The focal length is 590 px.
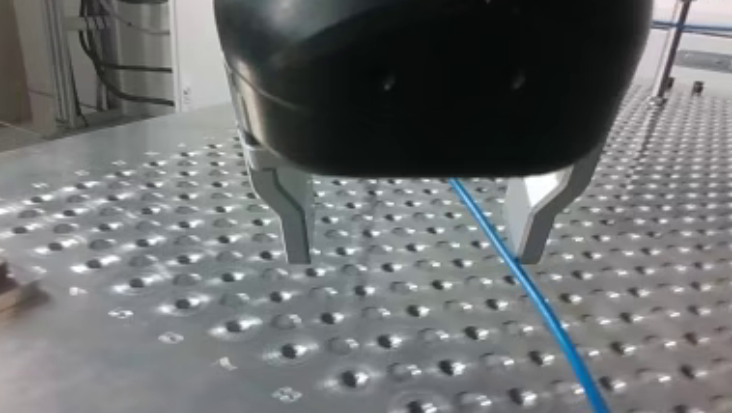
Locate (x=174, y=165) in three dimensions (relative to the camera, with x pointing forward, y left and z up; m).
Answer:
(0.290, 0.094, 0.020)

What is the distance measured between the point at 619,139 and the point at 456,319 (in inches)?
10.87

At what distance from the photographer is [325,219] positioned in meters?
0.25

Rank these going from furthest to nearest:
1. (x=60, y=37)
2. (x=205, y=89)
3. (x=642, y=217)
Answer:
(x=60, y=37), (x=205, y=89), (x=642, y=217)

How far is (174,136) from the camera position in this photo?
0.33 meters

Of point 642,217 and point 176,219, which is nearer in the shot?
point 176,219

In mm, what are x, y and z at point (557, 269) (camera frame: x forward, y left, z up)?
(222, -73, -24)

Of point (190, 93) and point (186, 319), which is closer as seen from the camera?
point (186, 319)

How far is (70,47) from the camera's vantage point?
1833mm

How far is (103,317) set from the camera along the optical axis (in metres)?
0.17

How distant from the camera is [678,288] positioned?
218mm

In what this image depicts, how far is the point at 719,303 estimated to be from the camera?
211 mm

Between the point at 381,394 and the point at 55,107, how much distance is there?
1995 millimetres

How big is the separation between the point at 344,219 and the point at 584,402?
12.4cm

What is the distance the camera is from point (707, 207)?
0.982 feet

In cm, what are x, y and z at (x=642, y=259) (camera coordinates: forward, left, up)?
(23.7, -11.2, -2.2)

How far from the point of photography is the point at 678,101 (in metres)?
0.55

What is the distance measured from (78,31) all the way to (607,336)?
1993 mm

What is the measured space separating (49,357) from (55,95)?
76.44 inches

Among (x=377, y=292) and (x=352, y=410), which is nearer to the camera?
(x=352, y=410)

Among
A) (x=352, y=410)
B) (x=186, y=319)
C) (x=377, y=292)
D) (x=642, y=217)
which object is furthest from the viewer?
(x=642, y=217)

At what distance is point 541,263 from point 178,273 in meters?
0.13

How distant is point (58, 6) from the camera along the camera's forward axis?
1744 mm
